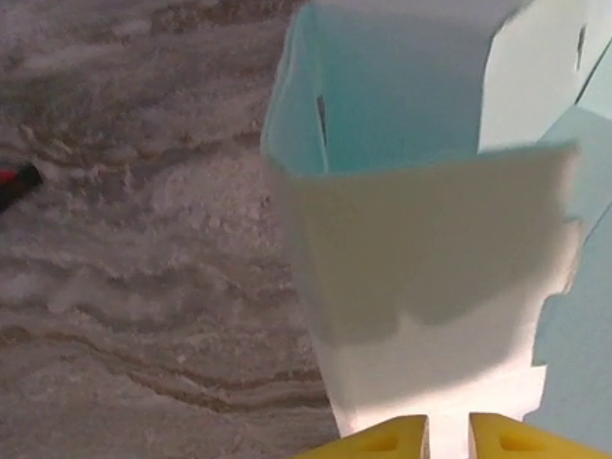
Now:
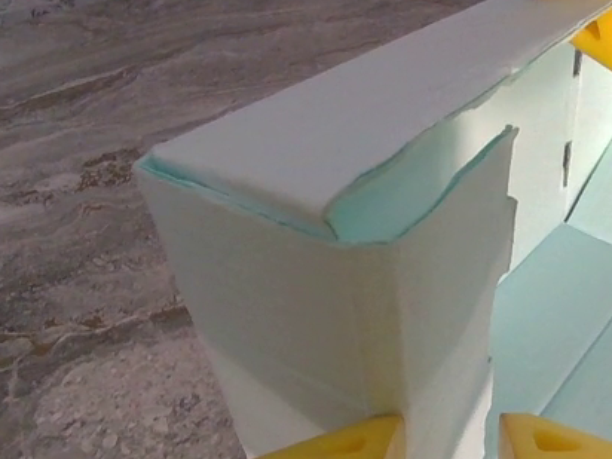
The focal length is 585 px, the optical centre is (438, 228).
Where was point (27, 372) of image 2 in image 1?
[138, 171]
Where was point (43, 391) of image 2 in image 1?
[154, 186]
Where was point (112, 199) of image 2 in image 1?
[182, 44]
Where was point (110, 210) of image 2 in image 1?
[183, 52]
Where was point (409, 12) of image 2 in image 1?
out of view
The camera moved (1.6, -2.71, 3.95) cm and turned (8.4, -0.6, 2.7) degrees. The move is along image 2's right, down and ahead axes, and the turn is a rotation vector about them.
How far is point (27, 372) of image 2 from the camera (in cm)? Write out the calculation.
Match in image 1: (138, 171)
Lens distortion: small
With the camera's turn undone = (138, 171) rotated by (-8.4, 0.6, -2.7) degrees = (146, 271)
Disparity in x = 146 − 27 = 119 px
Pixels from centre = 146 − 438 = -292 px
Depth = (focal length × move right − pixels from centre × move ahead) / disparity = (585 × 1.6 − (-292) × 3.95) / 119 = (936 − (-1153.4)) / 119 = 2089.4 / 119 = 17.6 cm
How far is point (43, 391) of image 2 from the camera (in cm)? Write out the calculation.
Match in image 1: (154, 186)
Lens distortion: small
With the camera's turn undone = (154, 186) rotated by (-8.4, 0.6, -2.7) degrees = (161, 285)
Disparity in x = 161 − 43 = 118 px
Pixels from centre = 161 − 438 = -277 px
Depth = (focal length × move right − pixels from centre × move ahead) / disparity = (585 × 1.6 − (-277) × 3.95) / 118 = (936 − (-1094.15)) / 118 = 2030.15 / 118 = 17.2 cm
